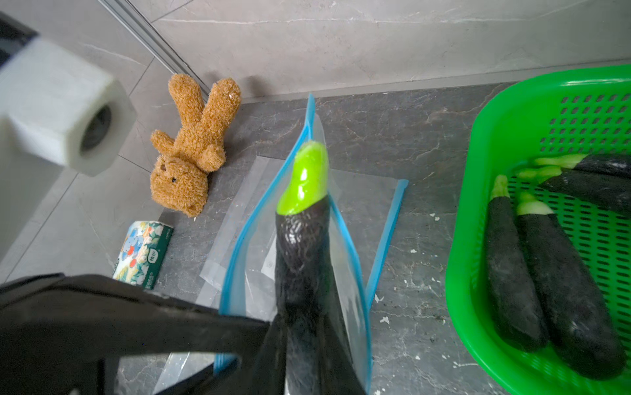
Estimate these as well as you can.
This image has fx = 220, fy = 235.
What distance is the spot at (48, 211) from the camera at, in cm?
Answer:
47.8 centimeters
What distance is the spot at (548, 202) from the camera at, in cm?
Answer:
24.7 centimeters
What distance is the spot at (225, 221) from the camera at, in cm?
Answer:
47.1 centimeters
What distance is the spot at (384, 124) from the camera at, in cm?
Answer:
38.9 centimeters
What distance is the spot at (68, 99) from the camera at, in cm?
Answer:
6.4 centimeters
What distance is the spot at (453, 347) from the camera at, in cm?
Answer:
24.1 centimeters
Checking: how far is the spot at (80, 199) from my camera right now, in cm?
Answer:
51.7 centimeters
Any idea how far the spot at (384, 124) is from the spot at (548, 202), in cm?
Answer:
23.1 centimeters
